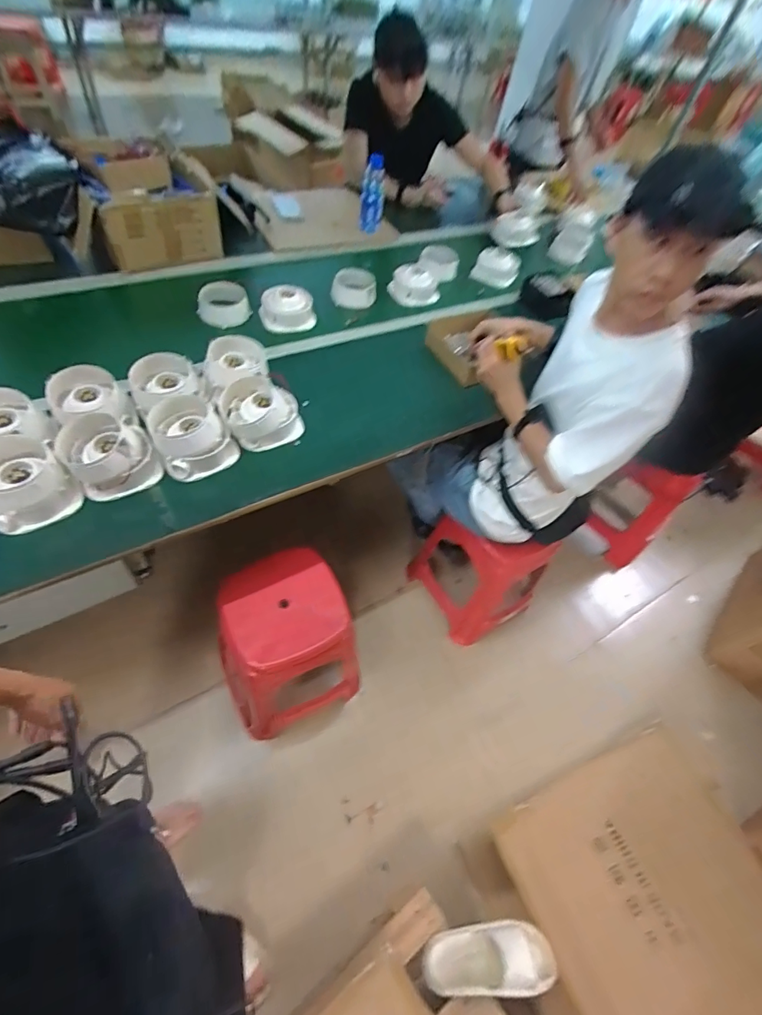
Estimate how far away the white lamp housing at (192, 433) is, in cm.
88.4
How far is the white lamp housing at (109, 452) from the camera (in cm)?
83.0
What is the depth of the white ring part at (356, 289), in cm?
131.3
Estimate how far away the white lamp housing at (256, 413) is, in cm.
95.1
